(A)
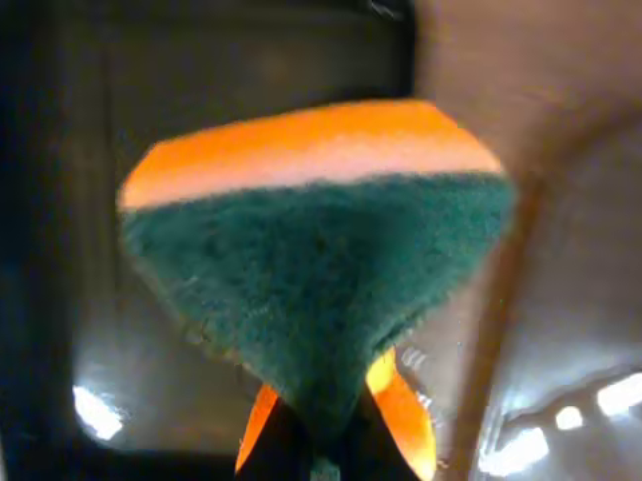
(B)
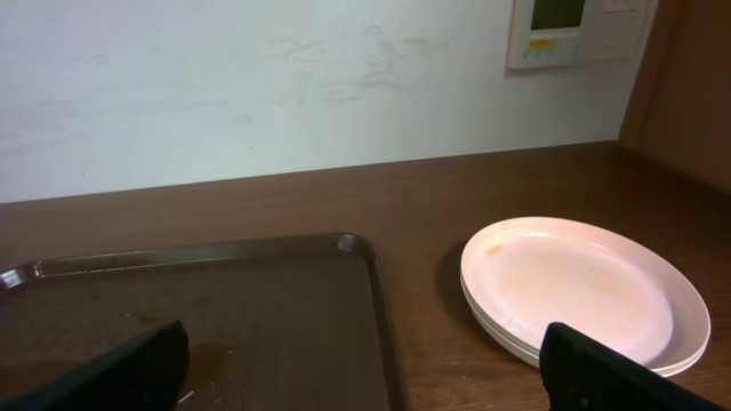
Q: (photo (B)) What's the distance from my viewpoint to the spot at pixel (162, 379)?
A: 8.4 centimetres
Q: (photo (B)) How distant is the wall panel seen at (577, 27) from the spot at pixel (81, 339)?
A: 74.2 centimetres
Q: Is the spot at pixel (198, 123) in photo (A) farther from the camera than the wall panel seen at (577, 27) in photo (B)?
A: No
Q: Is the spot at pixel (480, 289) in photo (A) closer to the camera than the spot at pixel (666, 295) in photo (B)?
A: Yes
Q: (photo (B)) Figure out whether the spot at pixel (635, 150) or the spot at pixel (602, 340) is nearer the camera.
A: The spot at pixel (602, 340)
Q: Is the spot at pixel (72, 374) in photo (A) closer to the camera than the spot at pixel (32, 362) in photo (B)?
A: Yes
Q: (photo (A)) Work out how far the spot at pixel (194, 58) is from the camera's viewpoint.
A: 19.5 centimetres
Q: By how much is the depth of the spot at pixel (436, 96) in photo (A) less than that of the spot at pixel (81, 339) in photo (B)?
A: 12.4 centimetres
